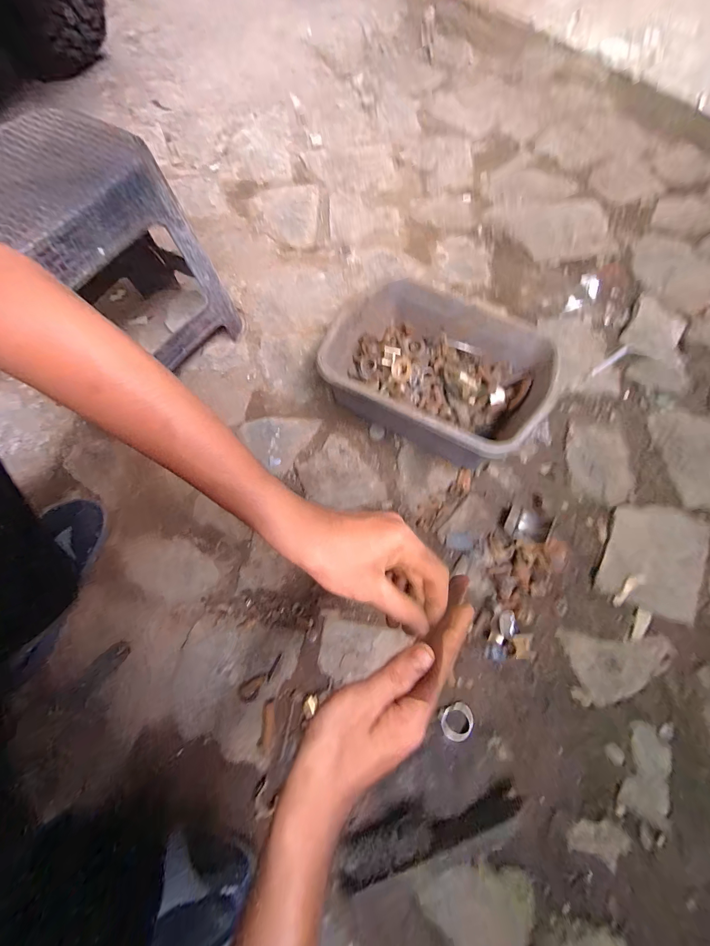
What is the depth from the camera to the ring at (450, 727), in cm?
46.0
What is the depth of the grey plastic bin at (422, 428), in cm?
57.7
